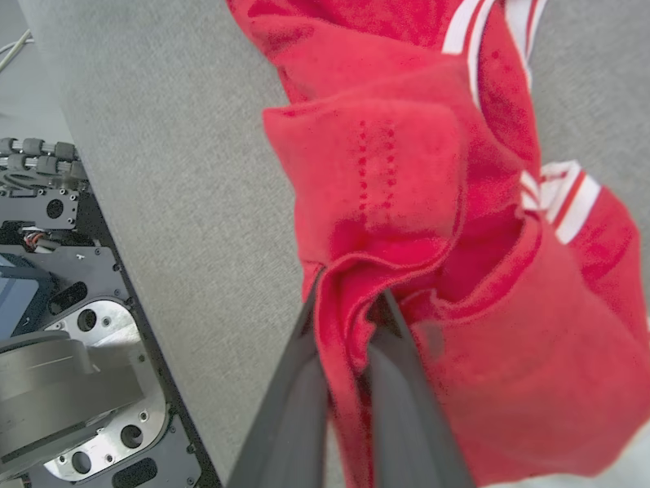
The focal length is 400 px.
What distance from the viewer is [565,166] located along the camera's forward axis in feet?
0.59

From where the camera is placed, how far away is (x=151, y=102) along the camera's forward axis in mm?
244

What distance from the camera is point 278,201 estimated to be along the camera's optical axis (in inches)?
8.41

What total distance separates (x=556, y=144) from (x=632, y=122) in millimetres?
37

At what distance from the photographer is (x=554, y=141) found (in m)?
0.18

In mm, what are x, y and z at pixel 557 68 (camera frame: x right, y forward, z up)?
(113, 188, 86)

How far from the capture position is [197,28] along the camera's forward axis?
239mm

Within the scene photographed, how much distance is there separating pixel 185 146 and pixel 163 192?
0.03 meters

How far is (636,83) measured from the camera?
0.590 ft

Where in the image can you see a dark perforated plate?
(83, 272)

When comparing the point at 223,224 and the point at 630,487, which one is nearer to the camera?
the point at 630,487

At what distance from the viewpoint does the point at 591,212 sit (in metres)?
0.17

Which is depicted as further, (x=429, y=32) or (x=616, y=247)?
(x=429, y=32)

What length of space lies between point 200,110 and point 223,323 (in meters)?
0.12

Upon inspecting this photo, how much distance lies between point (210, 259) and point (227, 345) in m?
0.05

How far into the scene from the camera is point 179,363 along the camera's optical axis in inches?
8.91

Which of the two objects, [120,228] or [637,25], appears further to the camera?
[120,228]

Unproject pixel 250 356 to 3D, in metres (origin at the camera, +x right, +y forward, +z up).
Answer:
(-0.039, 0.212, -0.060)
